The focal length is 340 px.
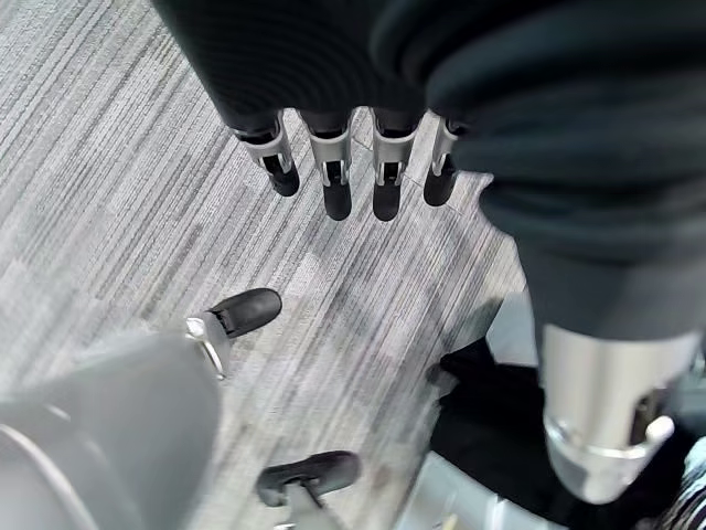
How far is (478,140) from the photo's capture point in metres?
0.062

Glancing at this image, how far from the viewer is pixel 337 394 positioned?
1.870 feet

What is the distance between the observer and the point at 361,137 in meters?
0.579

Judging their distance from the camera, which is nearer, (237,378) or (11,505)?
(11,505)

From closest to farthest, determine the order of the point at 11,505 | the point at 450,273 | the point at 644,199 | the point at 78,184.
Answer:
the point at 644,199
the point at 11,505
the point at 78,184
the point at 450,273

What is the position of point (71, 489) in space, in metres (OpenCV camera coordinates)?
(-0.149, 0.105, 0.175)

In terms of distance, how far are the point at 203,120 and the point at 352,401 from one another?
495 mm

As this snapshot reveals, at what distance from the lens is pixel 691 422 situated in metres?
0.346

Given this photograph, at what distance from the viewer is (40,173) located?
451 mm

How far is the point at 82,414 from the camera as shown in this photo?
0.205 metres

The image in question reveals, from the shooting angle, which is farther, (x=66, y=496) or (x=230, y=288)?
(x=230, y=288)

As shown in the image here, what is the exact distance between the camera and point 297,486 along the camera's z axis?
0.523 m

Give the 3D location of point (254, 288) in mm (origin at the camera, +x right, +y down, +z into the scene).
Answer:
(-165, 5, 531)

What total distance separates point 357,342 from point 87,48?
1.873 feet

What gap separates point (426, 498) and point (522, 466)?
0.632 ft

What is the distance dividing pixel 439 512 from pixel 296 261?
1.456 ft

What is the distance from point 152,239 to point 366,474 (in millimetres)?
501

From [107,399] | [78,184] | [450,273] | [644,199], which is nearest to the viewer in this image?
[644,199]

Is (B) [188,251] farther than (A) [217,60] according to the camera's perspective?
Yes

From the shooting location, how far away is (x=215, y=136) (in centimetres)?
51.3

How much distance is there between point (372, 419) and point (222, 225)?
398mm

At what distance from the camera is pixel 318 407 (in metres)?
0.561

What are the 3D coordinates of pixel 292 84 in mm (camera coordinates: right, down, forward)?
(-14, -42, 71)
